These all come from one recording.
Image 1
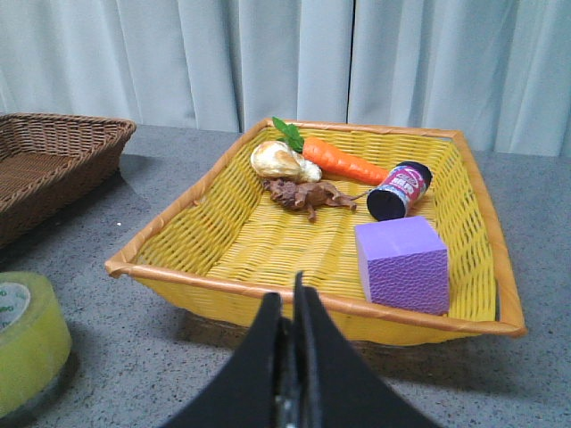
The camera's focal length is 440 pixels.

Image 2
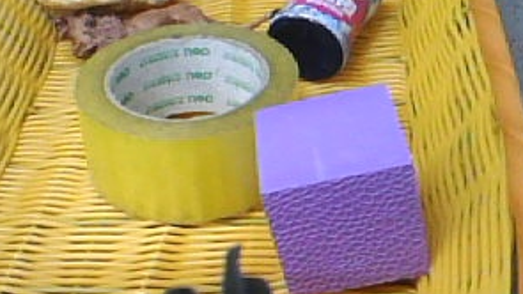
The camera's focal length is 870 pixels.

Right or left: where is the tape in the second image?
left

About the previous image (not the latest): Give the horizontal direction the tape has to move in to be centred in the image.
right

